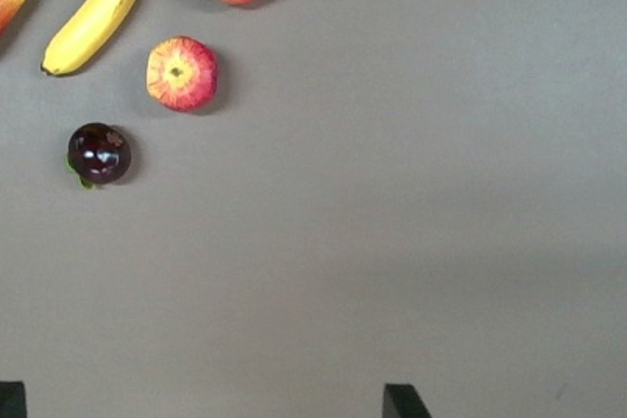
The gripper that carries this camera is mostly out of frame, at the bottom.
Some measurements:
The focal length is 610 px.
**Is the dark round fruit less than 20 centimeters from where the fingers end?**
No

